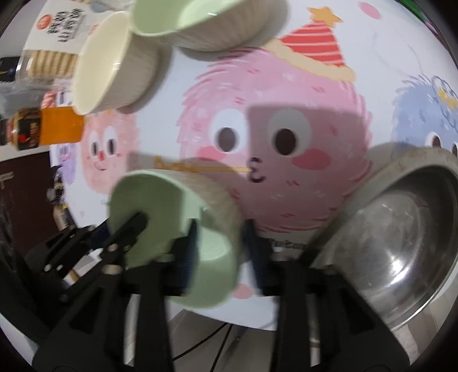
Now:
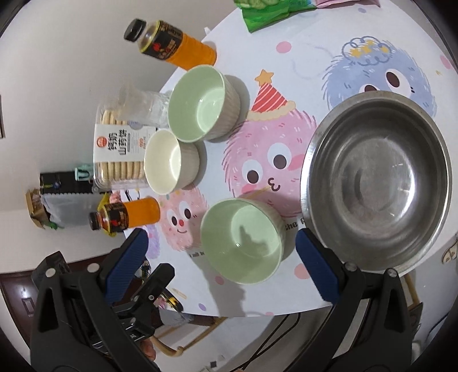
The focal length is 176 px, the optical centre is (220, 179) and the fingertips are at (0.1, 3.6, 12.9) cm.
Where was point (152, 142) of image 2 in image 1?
[101, 29]
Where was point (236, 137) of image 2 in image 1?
[230, 63]
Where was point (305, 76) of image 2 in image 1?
[382, 59]
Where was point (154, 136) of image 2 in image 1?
[106, 21]
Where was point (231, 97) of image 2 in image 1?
[259, 4]
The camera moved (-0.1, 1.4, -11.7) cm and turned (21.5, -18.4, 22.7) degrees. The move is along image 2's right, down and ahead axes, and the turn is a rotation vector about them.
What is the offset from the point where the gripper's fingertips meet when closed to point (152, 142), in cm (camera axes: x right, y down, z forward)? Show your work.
In image 1: (101, 29)
Lens distortion: too large to triangulate
Depth by eye: about 31.0 cm
Right of the camera: about -12.8 cm
Down from the camera: about -7.0 cm
Offset = (right, down, depth) - fingertips = (-12.8, -7.0, 31.0) - (0.1, 3.6, 12.9) = (-12.9, -10.6, 18.1) cm
If I closed now, would that point be between the fingertips? no
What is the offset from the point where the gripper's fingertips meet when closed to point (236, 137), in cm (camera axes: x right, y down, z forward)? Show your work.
In image 1: (230, 63)
Lens distortion: too large to triangulate
Depth by eye: about 26.4 cm
Right of the camera: about 2.4 cm
Down from the camera: about -6.5 cm
Offset = (right, down, depth) - fingertips = (2.4, -6.5, 26.4) - (0.1, 3.6, 12.9) = (2.3, -10.1, 13.5) cm
If I closed now, would that point be between the fingertips? no
